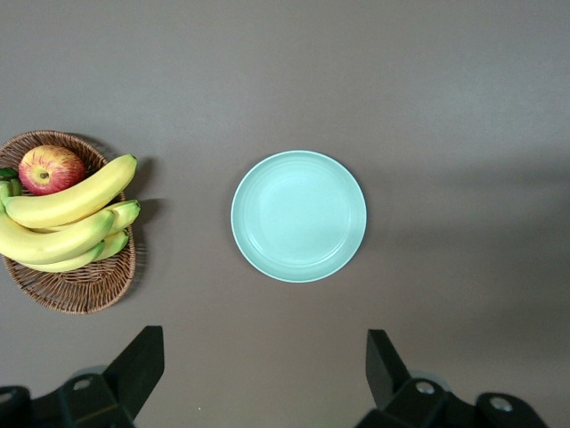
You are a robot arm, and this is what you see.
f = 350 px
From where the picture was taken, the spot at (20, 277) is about 20.8 inches away.
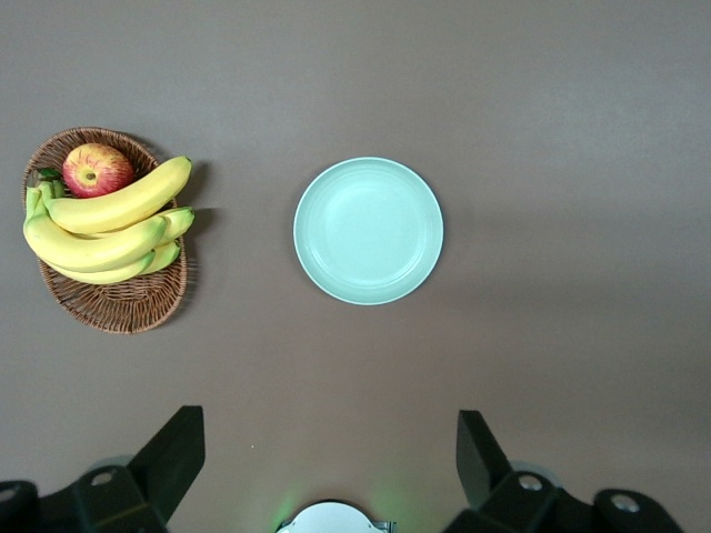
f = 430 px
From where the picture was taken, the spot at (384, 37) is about 21.2 inches away.
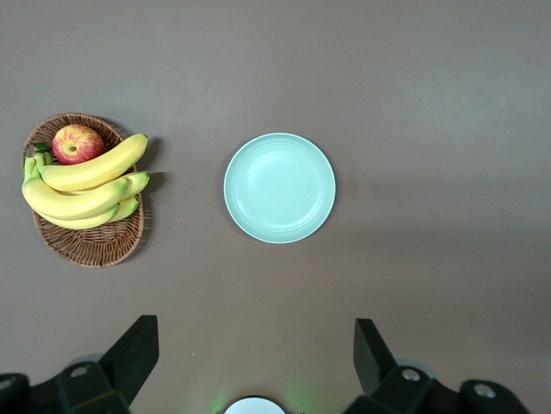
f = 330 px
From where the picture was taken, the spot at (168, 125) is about 23.7 inches away.
